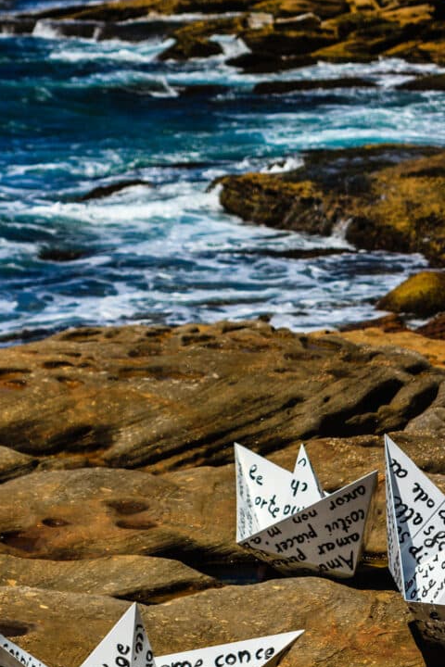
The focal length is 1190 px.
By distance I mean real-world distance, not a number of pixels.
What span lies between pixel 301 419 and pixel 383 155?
11.4 meters

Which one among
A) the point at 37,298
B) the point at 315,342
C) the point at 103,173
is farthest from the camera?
the point at 103,173

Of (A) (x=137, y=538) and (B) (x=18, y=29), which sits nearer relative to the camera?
(A) (x=137, y=538)

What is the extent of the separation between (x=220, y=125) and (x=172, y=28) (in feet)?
42.9

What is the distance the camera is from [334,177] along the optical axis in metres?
19.3

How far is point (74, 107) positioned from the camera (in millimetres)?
31713

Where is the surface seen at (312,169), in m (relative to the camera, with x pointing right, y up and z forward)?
(1.52, 2.76, 19.97)

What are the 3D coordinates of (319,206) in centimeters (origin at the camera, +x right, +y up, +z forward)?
(154, 203, 1894)

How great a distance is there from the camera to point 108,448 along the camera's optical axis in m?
9.56

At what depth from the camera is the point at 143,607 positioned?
659cm

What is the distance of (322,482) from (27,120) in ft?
76.1

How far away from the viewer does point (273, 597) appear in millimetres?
6802

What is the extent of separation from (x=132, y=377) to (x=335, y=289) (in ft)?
23.1

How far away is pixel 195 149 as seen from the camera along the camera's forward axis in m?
26.3

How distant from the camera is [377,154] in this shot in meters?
20.3

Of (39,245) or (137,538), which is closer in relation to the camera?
(137,538)

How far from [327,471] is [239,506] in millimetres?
1274

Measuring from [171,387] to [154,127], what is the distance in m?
19.8

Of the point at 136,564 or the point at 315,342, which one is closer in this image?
the point at 136,564

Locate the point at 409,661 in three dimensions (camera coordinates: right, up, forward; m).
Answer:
(1.00, -1.76, 6.36)

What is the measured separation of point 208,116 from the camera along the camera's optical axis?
96.9ft

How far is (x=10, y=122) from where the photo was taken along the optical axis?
3008cm

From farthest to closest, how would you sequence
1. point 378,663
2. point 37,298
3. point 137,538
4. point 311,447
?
point 37,298 → point 311,447 → point 137,538 → point 378,663
